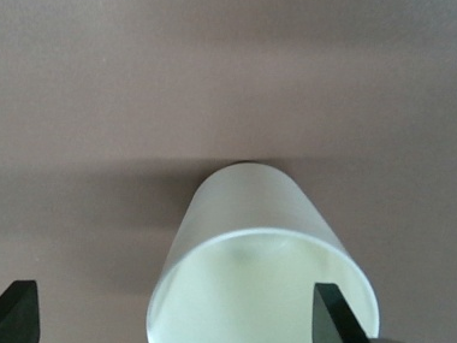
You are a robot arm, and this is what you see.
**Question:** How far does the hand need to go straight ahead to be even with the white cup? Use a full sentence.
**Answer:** The forward distance from the fingertips along the gripper's pointing direction to the white cup is 0.070m.

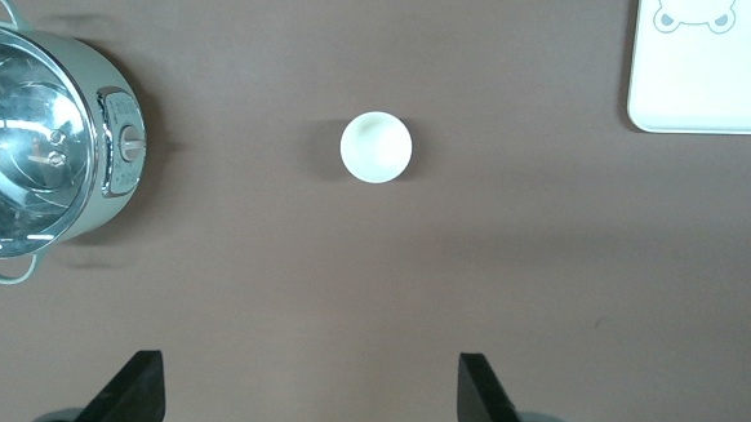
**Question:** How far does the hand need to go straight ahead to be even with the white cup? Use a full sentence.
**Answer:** The forward distance from the fingertips along the gripper's pointing direction to the white cup is 0.421m.

